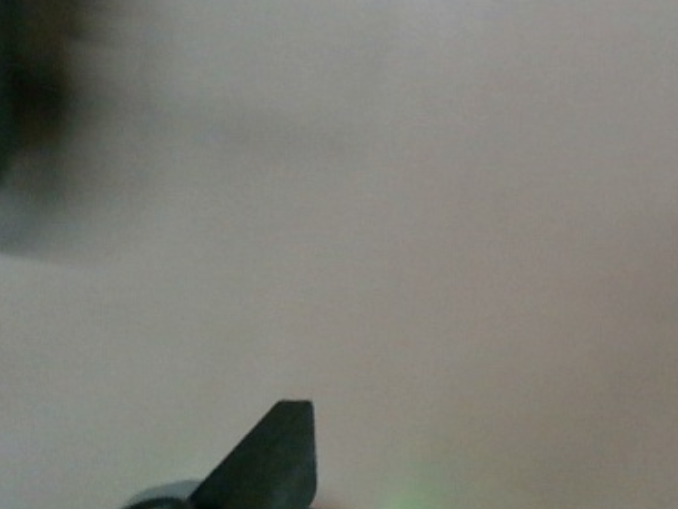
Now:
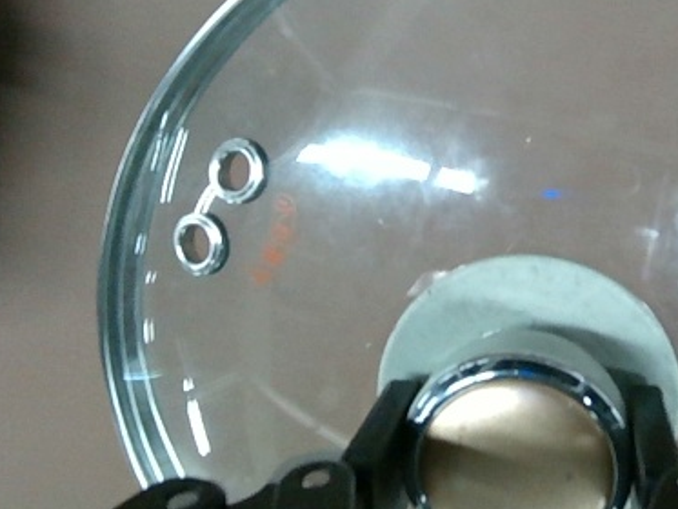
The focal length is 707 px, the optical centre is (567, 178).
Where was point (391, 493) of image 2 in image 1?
on the gripper
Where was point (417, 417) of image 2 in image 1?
moved
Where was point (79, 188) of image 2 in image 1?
[156, 131]
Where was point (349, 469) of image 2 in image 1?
on the gripper
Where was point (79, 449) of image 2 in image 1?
[179, 375]
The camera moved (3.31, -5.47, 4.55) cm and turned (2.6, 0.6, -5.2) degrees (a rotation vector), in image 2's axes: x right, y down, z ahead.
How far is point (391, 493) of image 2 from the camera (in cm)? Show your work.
In image 1: it moves with the camera, so can't triangulate
Depth ~ 13.4 cm
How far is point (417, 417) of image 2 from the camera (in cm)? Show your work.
In image 1: it moved, so can't triangulate
Depth ~ 14.1 cm
